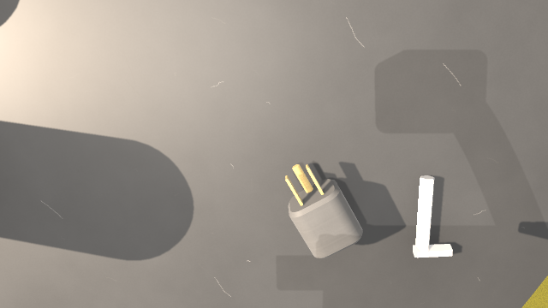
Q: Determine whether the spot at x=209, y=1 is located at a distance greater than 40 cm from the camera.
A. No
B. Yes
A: A
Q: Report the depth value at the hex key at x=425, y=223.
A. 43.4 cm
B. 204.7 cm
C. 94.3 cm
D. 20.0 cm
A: D
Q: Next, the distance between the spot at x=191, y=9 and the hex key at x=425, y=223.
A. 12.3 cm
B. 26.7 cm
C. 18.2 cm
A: C
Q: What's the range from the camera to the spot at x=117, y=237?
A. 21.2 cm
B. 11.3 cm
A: A
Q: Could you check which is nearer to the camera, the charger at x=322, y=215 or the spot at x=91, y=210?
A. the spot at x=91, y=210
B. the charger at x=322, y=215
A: B
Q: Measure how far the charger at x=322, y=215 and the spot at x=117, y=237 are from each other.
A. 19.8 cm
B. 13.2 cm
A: B
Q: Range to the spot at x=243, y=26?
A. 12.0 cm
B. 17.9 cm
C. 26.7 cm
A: B
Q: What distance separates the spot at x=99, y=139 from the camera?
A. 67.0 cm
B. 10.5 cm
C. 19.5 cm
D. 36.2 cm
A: C
